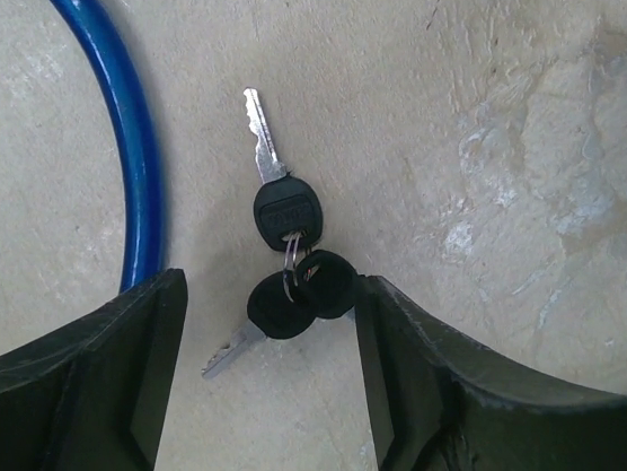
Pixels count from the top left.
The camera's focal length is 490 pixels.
1. Find the left/right offset of the small key at (289, 211) relative to the tips of the gripper. [cm]
Right: 0.6 cm
2. With 1 cm more along my pointing direction, would I still be short of the small key at (289, 211)? Return a boolean.
True
